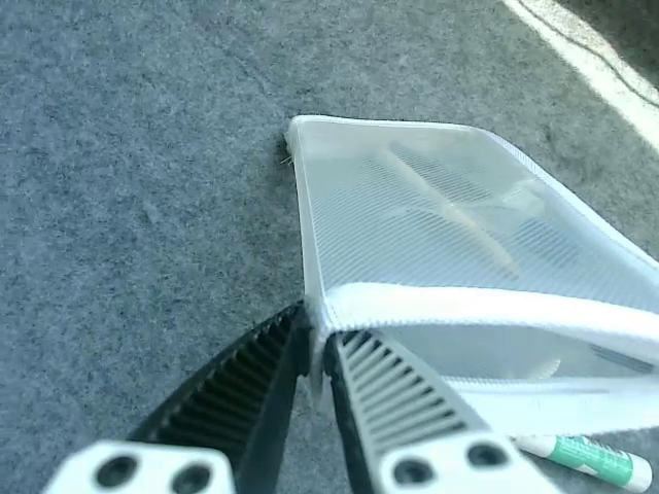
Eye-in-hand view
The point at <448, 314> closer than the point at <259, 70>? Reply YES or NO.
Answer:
YES
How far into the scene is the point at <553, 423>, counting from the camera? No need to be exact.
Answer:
14 cm
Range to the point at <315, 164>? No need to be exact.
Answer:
27 cm
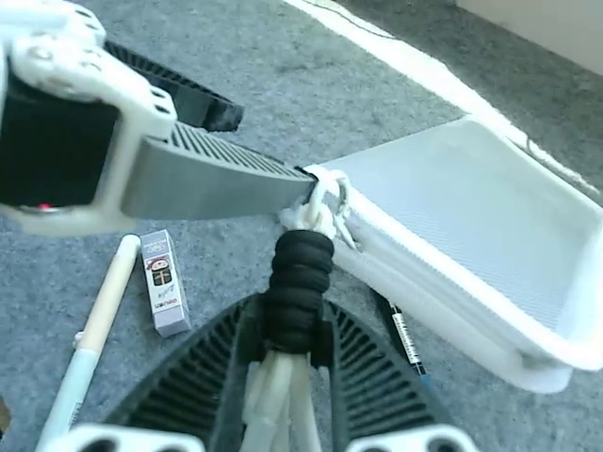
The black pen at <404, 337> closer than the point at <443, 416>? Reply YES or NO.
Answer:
NO
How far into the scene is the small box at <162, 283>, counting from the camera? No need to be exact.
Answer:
23 cm
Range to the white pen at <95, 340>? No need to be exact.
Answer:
22 cm
